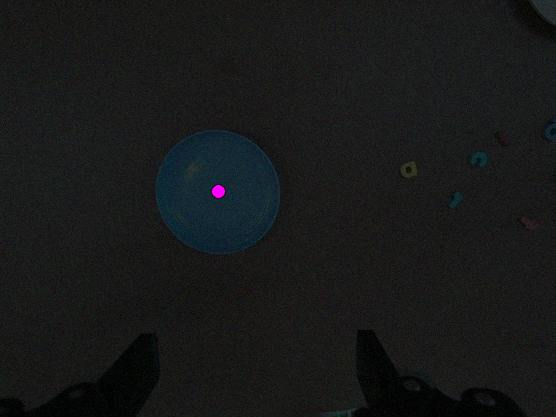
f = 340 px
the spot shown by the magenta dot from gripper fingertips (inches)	15.9
